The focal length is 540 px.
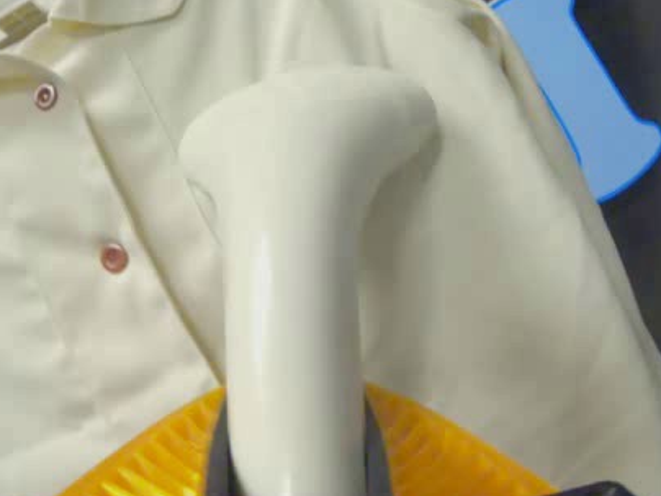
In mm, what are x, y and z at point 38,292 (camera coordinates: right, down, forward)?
(-133, 28, 221)

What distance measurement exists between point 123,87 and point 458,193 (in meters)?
0.167

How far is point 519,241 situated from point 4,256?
9.19 inches

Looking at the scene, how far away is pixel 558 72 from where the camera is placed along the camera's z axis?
22.18 inches

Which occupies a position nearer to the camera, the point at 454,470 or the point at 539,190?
the point at 454,470

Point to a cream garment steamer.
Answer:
(296, 269)

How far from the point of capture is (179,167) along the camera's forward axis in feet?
0.754

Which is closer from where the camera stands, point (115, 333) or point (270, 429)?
point (270, 429)

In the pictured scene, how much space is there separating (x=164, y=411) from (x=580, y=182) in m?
0.218

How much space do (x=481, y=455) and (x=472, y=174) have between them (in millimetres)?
147

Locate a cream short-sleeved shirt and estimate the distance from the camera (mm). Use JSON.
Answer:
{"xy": [28, 269], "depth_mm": 222}

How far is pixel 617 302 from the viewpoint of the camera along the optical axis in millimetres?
209

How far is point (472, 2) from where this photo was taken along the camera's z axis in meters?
0.248

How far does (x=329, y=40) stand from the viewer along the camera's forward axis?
9.29 inches

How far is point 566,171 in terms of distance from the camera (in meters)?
0.227

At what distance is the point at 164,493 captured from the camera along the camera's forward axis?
0.095 metres

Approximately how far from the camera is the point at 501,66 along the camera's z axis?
0.788 ft

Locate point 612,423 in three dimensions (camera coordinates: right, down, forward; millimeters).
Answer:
(124, 95, 204)
